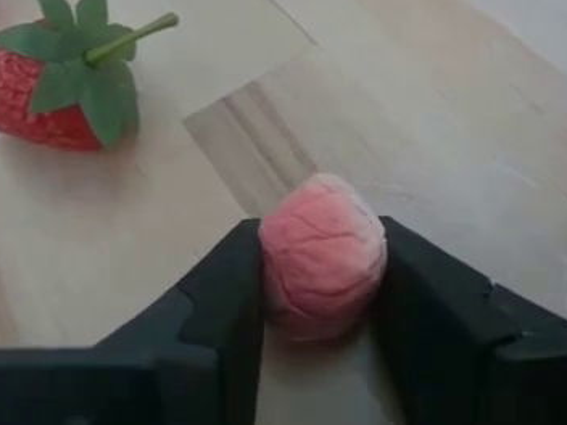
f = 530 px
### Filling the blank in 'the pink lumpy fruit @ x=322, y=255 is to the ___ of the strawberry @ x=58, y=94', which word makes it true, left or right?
right

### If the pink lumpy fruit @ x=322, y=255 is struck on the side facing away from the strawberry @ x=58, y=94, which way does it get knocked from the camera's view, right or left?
left

